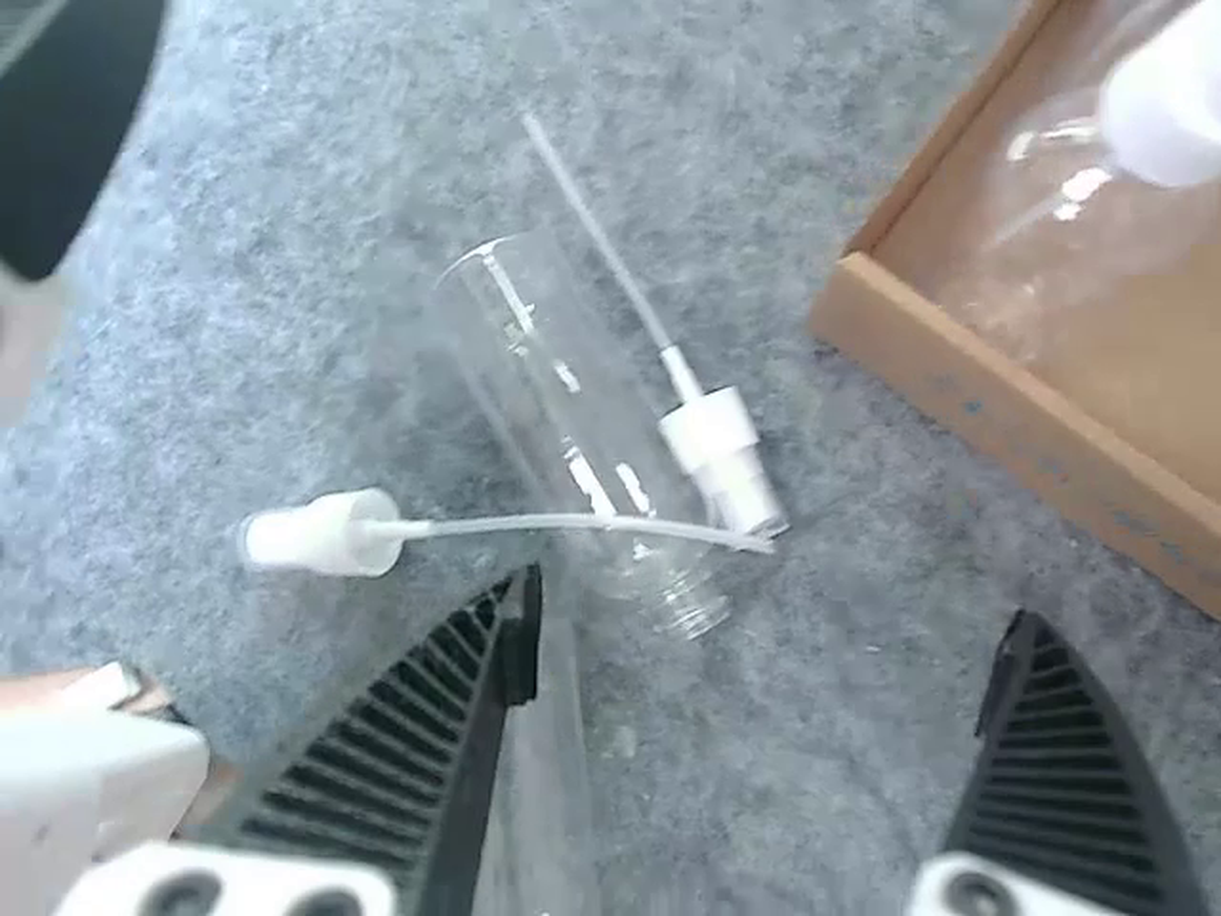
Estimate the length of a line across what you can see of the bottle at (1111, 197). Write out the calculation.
Physical size ≈ 5.7 cm
Opposite edges: (1046, 104), (1161, 268)
Size in pixels = √((1161 - 1046)² + (268 - 104)²) = 200 px
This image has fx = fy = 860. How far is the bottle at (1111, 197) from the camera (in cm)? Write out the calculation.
Depth = focal length · physical size / size in pixels = 860 · 5.7 / 200 = 24.5 cm
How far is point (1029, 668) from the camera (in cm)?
11.0
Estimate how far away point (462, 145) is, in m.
0.269
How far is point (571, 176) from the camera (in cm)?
26.2
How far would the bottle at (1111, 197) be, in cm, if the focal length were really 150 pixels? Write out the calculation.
Depth = focal length · physical size / size in pixels = 150 · 5.7 / 200 = 4.3 cm
